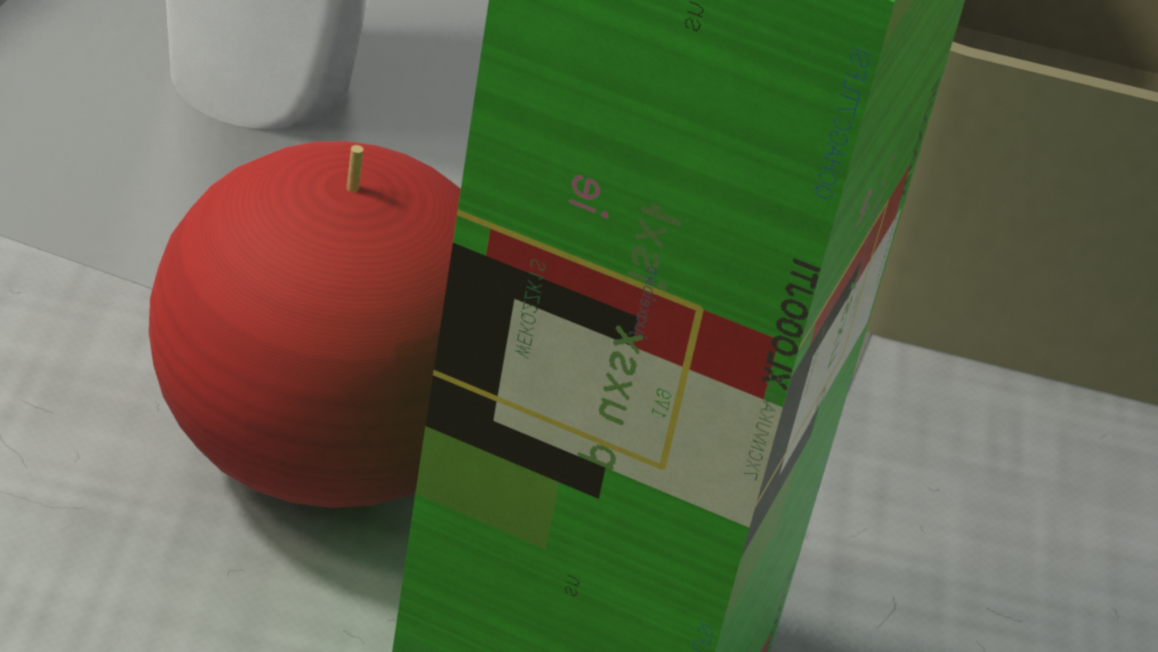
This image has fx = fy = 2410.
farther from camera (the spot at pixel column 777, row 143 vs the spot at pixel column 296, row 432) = spot at pixel column 296, row 432
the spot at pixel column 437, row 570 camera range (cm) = 44.7
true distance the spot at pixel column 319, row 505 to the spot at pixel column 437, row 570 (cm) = 6.9
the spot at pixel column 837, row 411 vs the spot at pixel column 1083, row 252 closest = spot at pixel column 837, row 411
